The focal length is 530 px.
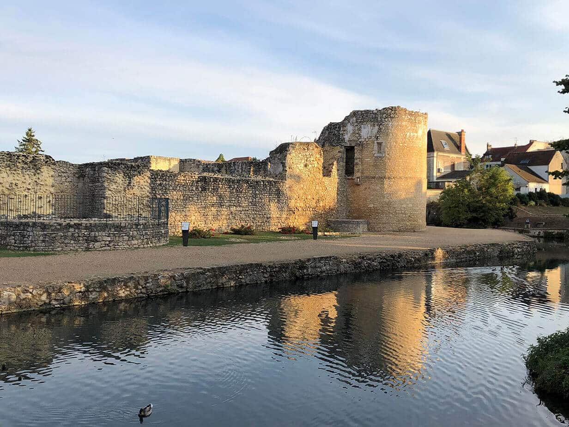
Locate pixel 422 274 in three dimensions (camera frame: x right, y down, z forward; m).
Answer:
(4.35, 1.93, 16.62)

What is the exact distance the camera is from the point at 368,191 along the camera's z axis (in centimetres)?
2788

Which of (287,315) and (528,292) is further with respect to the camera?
(528,292)

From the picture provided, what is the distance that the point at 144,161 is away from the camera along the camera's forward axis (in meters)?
27.6

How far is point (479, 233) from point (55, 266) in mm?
23660

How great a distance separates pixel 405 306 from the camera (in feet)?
39.7

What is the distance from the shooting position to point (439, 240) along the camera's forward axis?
23.8 metres

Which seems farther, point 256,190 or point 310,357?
point 256,190

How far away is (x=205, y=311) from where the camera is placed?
1091 centimetres

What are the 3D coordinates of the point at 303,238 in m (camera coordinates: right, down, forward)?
(0.80, 1.05, 22.12)

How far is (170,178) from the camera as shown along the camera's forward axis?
20609 millimetres

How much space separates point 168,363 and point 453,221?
32713 mm

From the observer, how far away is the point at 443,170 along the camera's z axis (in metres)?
62.0

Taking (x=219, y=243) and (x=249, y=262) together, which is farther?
(x=219, y=243)

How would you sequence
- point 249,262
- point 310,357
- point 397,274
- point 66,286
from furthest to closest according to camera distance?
point 397,274, point 249,262, point 66,286, point 310,357

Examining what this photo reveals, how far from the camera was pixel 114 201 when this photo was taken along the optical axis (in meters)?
18.5

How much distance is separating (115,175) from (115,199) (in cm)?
84

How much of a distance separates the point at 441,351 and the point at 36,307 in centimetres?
733

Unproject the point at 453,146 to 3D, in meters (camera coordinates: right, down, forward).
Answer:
(20.73, -8.23, 64.69)

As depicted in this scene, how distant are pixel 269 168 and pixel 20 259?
14.8 metres

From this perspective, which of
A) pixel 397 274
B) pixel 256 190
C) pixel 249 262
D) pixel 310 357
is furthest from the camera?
pixel 256 190

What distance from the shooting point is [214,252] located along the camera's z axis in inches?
616

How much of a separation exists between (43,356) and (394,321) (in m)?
6.43
